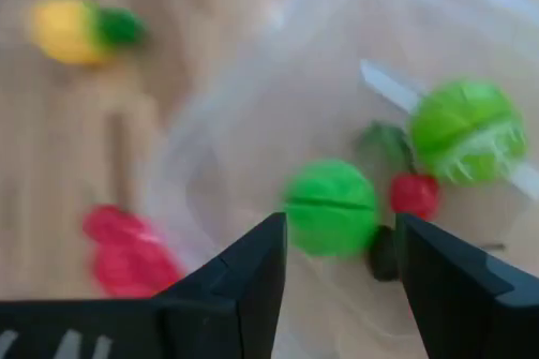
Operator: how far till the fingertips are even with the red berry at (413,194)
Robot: That'd be 6.0 centimeters.
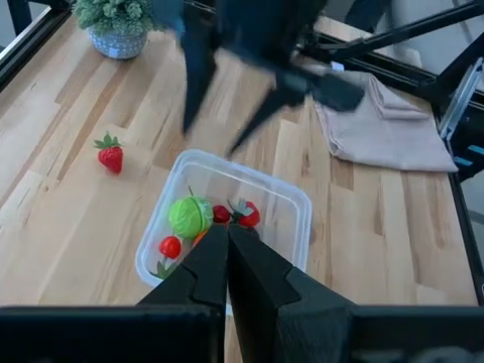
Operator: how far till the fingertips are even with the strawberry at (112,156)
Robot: That'd be 32.0 centimeters.
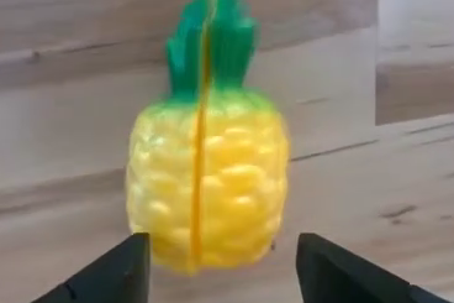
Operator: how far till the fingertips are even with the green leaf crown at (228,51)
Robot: That'd be 2.1 centimeters.
